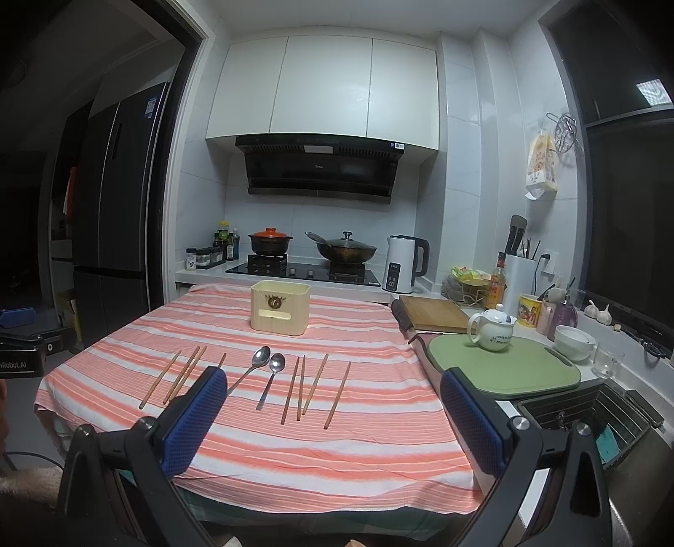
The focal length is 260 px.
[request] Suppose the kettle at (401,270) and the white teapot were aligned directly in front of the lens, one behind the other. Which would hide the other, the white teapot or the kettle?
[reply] the white teapot
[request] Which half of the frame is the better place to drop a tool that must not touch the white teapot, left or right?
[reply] left
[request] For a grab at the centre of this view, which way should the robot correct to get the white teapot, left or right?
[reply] right
